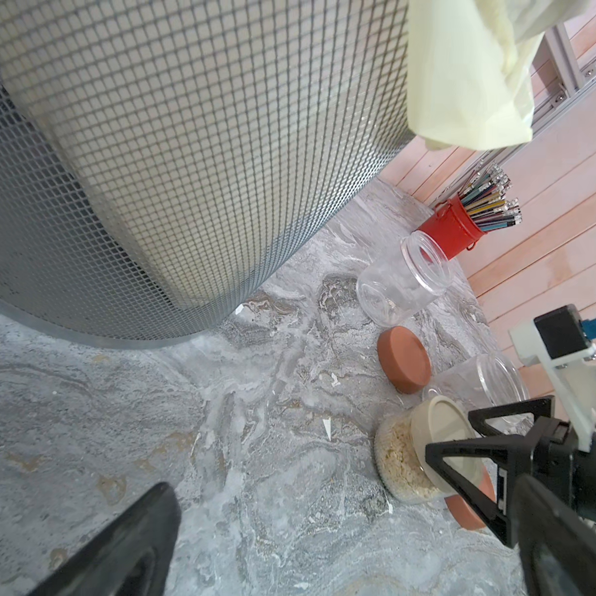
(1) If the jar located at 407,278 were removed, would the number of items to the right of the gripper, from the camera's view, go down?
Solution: yes
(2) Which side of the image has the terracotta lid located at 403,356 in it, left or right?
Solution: right
